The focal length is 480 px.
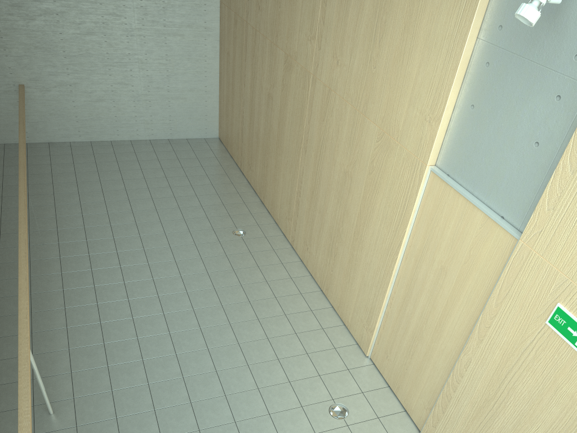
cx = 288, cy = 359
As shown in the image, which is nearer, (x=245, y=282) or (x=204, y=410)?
(x=204, y=410)

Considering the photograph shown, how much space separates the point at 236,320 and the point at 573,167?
11.3ft

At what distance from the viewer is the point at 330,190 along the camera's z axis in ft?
16.8

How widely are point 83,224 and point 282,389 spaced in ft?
12.1

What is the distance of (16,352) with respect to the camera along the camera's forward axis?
4545mm

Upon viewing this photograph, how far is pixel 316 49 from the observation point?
4.85 metres

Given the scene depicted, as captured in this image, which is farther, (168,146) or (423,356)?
(168,146)

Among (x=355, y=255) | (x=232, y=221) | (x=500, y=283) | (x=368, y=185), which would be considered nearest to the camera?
(x=500, y=283)

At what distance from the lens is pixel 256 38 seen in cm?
627

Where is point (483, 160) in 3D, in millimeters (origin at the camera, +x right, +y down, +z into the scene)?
(1301, -1328, 3189)

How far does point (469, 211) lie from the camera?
11.0 ft

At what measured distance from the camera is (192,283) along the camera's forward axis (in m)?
5.61

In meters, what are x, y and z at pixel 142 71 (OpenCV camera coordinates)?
(-2.33, -4.59, 7.62)

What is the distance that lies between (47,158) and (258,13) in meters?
3.86

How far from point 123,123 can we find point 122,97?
40 cm

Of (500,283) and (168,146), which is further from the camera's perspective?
(168,146)

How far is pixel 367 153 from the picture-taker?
4.33 meters

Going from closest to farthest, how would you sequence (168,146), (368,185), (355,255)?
(368,185), (355,255), (168,146)

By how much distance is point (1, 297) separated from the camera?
5067 millimetres

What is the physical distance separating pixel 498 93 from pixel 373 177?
1.43m

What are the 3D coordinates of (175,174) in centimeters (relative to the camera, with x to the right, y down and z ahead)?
(-178, -292, 753)

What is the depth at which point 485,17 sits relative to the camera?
2974mm

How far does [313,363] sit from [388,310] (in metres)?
0.93
